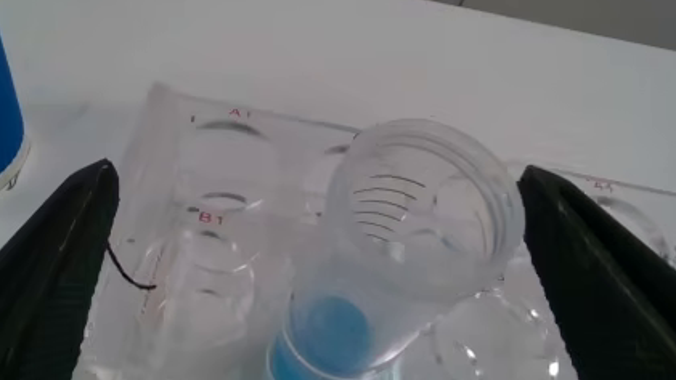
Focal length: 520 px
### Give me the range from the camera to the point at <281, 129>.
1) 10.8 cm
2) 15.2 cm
2)

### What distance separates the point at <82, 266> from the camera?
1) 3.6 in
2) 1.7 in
1)

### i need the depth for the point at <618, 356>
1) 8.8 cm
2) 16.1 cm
1)

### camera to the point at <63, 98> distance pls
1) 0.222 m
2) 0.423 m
1)

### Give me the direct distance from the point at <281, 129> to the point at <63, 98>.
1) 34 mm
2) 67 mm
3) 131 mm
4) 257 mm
3)

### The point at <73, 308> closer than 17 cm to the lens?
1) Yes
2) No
1)

